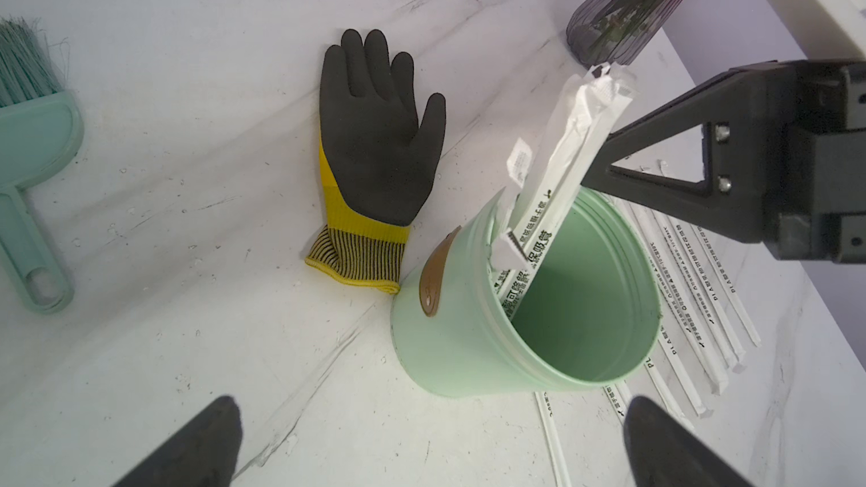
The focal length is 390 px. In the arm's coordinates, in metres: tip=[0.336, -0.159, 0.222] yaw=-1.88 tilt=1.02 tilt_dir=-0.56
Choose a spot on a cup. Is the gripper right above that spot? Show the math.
Cup: at (468, 336)
Spot straight below the gripper: (325, 424)
Gap right in the picture ≈ 0.052 m
Gap up in the picture ≈ 0.037 m
Picture right, in the arm's axes = (cos(yaw), sin(yaw)) = (cos(-1.88), sin(-1.88)) = (-0.304, -0.953)
Picture up, in the arm's axes = (-sin(yaw), cos(yaw)) = (0.953, -0.304)
Move = gap right · picture right + gap up · picture up = 0.052 · (-0.304, -0.953) + 0.037 · (0.953, -0.304) = (0.019, -0.061) m
Goal = tip + move = (0.336, -0.159) + (0.019, -0.061) = (0.355, -0.220) m
Distance to move = √(0.019² + (-0.061)²) = 0.064 m
Lined up (within 0.02 m)? 0.064 ≥ 0.02, so no
